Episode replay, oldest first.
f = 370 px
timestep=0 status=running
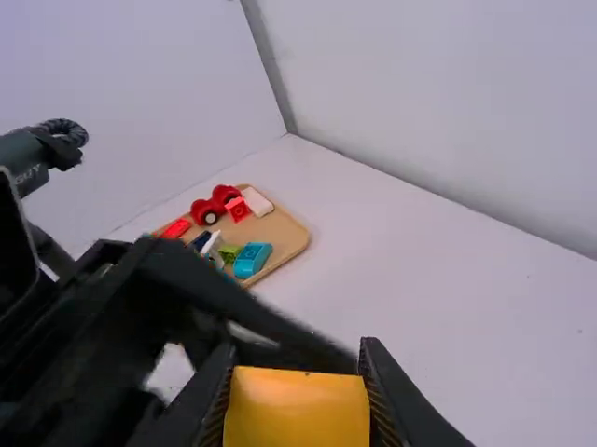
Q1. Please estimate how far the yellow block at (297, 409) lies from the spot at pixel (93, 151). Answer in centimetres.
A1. 74.5 cm

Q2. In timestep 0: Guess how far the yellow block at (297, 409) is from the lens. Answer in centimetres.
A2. 7.9 cm

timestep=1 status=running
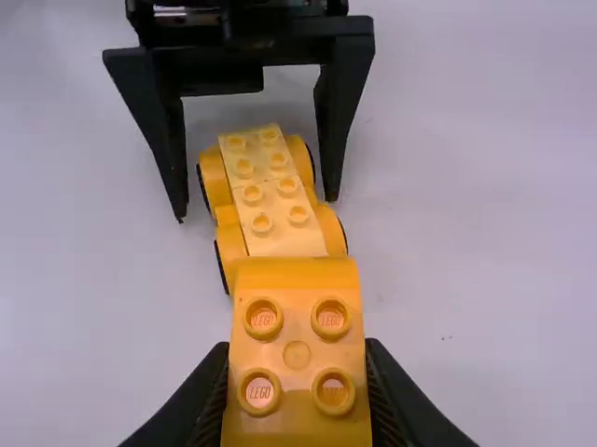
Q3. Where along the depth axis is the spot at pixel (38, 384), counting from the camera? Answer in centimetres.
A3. 15.6 cm

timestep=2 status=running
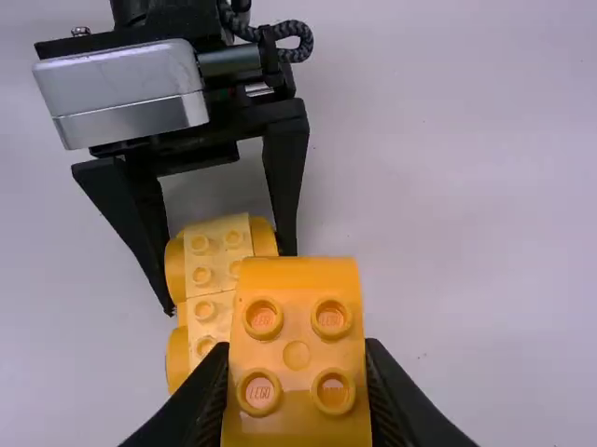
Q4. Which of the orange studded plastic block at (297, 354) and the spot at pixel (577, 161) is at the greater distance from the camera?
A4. the spot at pixel (577, 161)

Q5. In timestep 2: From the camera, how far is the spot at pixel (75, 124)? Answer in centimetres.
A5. 10.8 cm

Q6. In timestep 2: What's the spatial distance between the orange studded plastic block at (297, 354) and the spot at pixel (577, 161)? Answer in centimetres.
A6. 25.7 cm

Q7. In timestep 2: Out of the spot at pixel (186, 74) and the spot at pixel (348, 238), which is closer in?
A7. the spot at pixel (186, 74)

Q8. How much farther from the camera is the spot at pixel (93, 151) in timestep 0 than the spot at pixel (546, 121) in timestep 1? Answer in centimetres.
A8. 43.1 cm

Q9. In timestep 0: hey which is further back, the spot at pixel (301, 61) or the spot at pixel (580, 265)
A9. the spot at pixel (301, 61)

